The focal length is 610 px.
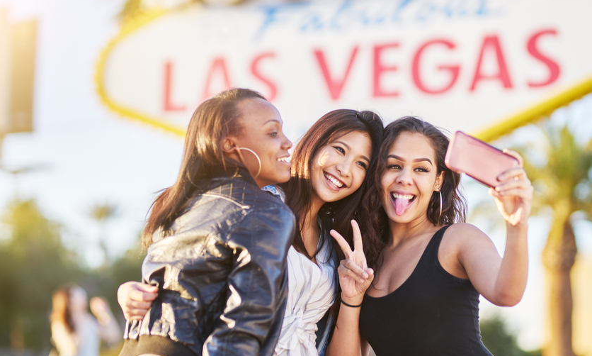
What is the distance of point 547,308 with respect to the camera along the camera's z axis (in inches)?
583

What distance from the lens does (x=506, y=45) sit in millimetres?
7652

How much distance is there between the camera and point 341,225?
300 cm

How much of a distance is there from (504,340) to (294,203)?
2596cm

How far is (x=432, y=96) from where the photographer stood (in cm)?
792

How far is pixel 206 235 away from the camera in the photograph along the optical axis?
6.47ft

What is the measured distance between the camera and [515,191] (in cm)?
210

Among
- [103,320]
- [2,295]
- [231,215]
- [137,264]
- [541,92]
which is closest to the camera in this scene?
[231,215]

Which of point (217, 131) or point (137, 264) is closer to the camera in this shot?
point (217, 131)

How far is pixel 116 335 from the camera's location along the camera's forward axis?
8.74 m

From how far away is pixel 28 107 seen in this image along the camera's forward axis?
1664cm

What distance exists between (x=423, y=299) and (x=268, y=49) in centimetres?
688

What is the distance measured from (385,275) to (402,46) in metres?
6.02

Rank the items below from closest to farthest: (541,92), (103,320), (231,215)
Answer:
(231,215), (541,92), (103,320)

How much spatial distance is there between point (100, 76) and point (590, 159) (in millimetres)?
11311

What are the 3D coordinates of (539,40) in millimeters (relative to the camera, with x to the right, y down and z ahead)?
(3016, -1695, 7502)

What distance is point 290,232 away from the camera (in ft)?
6.53

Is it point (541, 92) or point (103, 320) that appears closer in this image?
point (541, 92)

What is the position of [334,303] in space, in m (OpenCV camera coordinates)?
(0.18, 0.58, 2.81)

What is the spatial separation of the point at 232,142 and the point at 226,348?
728 millimetres

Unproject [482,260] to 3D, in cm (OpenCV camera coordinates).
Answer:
(73, 32, 238)

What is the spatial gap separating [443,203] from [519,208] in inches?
33.3

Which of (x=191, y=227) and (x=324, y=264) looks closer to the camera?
(x=191, y=227)
